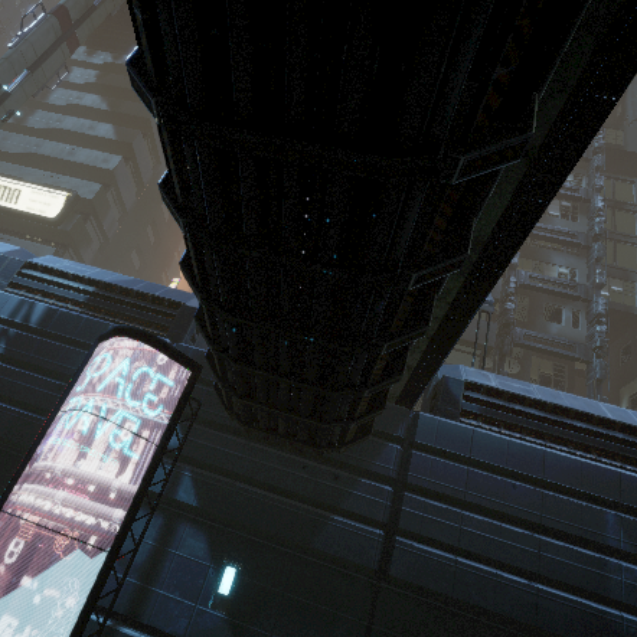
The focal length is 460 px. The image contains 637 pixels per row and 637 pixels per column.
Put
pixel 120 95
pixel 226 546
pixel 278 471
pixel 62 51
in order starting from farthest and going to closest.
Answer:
pixel 120 95 → pixel 62 51 → pixel 278 471 → pixel 226 546

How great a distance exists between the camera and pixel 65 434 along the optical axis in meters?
9.52

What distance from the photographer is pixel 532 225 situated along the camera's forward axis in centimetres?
631

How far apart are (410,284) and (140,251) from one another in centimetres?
3749

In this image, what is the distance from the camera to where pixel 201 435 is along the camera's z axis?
9.81m

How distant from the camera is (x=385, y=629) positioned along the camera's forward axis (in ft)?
27.2

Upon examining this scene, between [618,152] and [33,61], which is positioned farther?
[618,152]

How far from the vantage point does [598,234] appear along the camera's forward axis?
29.9 metres

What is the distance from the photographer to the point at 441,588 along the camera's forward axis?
8.62 meters

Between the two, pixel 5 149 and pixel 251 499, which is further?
pixel 5 149

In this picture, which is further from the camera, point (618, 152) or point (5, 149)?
point (618, 152)

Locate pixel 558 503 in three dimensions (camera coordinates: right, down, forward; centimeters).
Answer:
(482, 382, 977)

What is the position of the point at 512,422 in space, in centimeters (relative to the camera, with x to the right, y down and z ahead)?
(443, 249, 1120)

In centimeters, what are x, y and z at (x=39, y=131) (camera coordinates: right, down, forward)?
(-2113, -1401, 3386)

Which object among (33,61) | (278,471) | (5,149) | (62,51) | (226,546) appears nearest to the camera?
(226,546)

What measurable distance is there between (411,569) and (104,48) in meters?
43.9

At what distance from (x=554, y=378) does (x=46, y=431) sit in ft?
88.9

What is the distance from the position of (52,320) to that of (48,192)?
73.0 feet

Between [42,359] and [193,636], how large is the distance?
7.15 metres

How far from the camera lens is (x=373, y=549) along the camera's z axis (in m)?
8.87

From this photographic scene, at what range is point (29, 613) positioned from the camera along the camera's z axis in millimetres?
7571

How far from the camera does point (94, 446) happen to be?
944cm

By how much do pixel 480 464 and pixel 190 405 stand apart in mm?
6432
